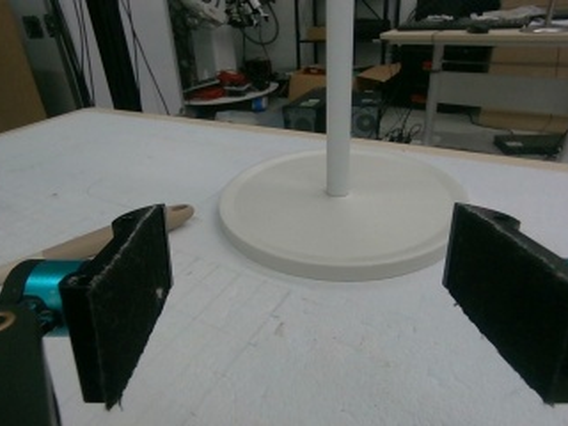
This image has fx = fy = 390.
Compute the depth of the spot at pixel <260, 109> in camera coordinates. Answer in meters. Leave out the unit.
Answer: 3.04
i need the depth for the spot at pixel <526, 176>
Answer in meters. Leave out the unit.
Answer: 0.37
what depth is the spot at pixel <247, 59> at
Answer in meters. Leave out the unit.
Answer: 3.54
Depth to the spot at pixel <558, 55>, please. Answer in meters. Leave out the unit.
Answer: 1.93
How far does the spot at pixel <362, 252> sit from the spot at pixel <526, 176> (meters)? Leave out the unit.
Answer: 0.21
